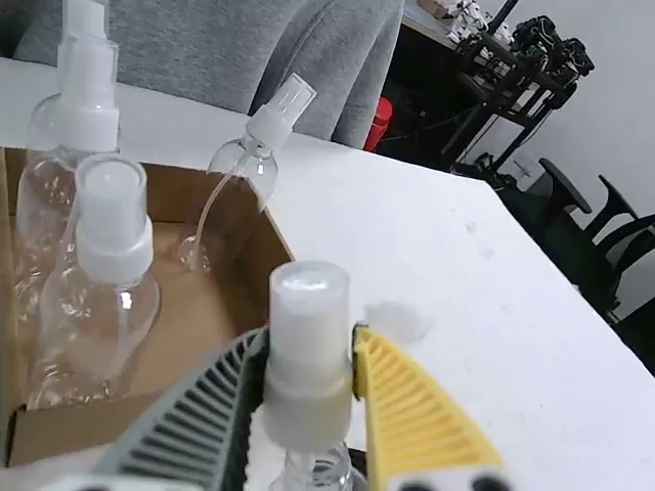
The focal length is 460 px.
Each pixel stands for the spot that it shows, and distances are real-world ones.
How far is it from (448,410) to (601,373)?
0.481m

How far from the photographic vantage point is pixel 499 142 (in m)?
2.595

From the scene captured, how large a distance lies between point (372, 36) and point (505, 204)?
5.112 feet

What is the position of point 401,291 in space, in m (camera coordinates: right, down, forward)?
(0.066, 0.040, 0.418)

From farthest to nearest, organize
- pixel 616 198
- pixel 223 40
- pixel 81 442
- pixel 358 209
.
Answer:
pixel 616 198 → pixel 358 209 → pixel 223 40 → pixel 81 442

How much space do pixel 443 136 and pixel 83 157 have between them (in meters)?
2.143

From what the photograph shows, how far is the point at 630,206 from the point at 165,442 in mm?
2397

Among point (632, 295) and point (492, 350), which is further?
point (632, 295)

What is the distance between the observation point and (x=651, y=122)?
1977mm

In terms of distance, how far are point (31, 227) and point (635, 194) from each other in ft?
7.748

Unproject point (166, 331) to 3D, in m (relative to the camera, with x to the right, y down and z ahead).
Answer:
(-0.094, 0.049, 0.267)

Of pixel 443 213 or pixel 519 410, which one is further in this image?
pixel 443 213

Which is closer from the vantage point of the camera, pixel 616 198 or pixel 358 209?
pixel 358 209

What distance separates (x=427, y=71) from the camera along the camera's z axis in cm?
203.1

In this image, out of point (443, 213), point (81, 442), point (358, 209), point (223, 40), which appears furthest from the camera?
point (443, 213)

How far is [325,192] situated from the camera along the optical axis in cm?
47.7

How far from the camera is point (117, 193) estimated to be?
0.421 ft

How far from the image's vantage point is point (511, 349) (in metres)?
0.437

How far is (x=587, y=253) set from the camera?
1.828m

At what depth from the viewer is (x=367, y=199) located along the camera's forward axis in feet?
1.686

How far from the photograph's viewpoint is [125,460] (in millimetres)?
78

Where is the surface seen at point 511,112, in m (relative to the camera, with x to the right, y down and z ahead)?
(0.742, -0.547, 1.883)

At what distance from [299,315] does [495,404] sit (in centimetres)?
31.6
